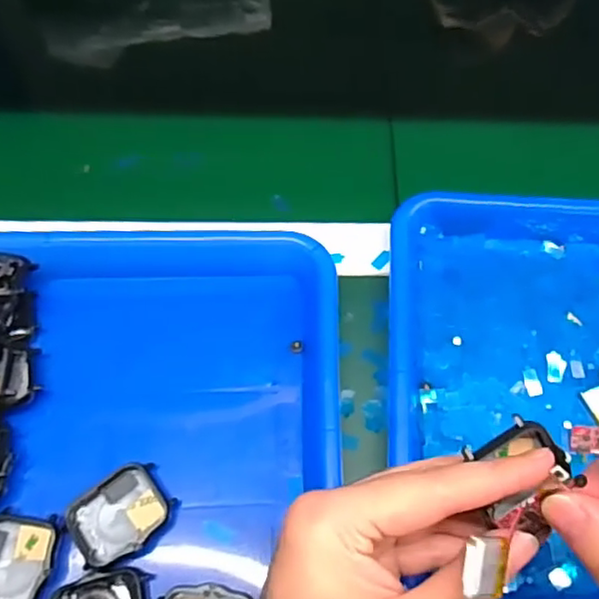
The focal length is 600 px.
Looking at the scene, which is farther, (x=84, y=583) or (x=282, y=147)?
(x=282, y=147)

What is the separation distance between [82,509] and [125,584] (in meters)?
0.044

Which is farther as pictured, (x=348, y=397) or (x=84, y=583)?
(x=348, y=397)

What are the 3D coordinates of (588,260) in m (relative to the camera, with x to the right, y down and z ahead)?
(0.194, -0.026, 0.379)

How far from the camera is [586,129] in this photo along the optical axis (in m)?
0.869

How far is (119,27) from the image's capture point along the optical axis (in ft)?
2.377

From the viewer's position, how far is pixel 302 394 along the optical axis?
0.345 m

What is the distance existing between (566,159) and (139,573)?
0.856 metres

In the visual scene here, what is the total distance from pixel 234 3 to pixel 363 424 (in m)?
0.569

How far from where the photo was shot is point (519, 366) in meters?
0.344

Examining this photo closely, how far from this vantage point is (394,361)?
1.085 ft

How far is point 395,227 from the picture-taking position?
1.215 ft

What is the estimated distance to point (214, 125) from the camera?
3.694ft

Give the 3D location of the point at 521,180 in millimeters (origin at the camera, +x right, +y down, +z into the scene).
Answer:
(375, -200, 966)

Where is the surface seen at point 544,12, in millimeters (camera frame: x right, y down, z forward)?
(328, -383, 759)

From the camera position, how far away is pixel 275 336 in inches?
14.28

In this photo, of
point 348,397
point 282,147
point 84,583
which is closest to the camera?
point 84,583

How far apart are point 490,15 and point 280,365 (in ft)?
2.196

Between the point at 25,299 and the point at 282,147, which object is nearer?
the point at 25,299

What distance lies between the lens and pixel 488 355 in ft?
1.142

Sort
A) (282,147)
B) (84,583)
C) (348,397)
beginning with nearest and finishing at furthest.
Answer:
(84,583), (348,397), (282,147)

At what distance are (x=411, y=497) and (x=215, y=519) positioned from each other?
0.499 ft

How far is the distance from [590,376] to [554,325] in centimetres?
3.7
